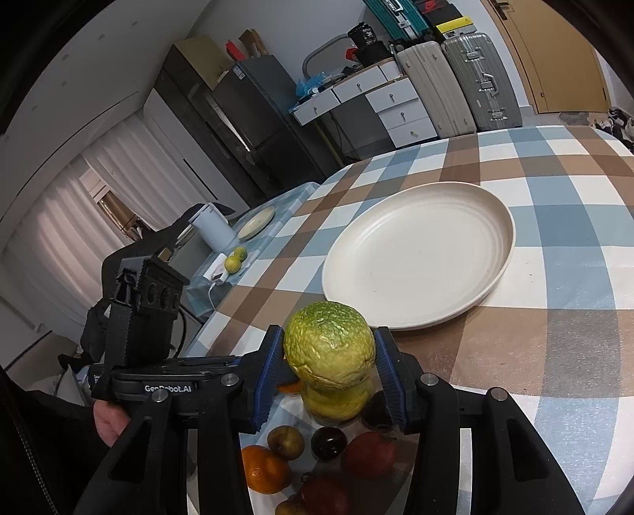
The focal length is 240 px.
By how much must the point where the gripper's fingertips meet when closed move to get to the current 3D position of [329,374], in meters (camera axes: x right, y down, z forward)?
(-0.001, 0.007, -0.031)

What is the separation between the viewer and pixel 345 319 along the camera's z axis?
11.1cm

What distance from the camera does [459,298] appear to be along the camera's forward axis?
0.564ft

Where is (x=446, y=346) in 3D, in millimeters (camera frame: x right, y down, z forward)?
(86, 52, 156)

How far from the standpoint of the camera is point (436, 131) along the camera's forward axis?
1384mm

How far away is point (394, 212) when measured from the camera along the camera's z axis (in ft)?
0.96

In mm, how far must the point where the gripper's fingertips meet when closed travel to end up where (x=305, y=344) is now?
28

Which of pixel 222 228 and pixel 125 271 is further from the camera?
pixel 222 228

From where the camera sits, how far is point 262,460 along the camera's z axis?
0.415ft

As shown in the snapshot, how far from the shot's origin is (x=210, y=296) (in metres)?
0.79

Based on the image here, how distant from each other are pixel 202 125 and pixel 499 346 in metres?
3.23

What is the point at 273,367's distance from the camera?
3.71 inches

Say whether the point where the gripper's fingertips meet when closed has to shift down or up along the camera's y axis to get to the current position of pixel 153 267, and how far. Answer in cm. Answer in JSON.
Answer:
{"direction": "up", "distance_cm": 4.2}

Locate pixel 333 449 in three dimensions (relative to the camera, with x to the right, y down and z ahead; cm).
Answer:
(0.3, 11.3, 12.8)

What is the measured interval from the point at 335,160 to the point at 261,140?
76.5 cm

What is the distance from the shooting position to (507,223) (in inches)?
6.49

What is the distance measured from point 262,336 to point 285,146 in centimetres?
216.3

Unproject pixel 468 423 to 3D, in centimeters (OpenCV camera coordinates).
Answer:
(4.9, 5.2, 6.3)

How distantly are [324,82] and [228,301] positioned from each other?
205.2 cm

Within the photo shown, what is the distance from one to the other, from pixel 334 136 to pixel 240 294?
2.25 m

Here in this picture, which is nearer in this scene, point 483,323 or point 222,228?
point 483,323

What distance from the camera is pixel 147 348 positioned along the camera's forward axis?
141mm

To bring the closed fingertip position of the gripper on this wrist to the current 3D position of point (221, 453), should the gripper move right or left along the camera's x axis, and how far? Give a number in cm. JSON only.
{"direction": "left", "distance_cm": 2.8}

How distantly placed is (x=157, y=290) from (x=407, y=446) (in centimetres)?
21.7

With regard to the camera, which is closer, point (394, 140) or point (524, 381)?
point (524, 381)

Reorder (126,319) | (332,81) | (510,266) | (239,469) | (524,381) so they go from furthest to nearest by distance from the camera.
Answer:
(332,81) → (510,266) → (126,319) → (524,381) → (239,469)

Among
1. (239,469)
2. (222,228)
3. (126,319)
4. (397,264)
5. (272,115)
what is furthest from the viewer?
(272,115)
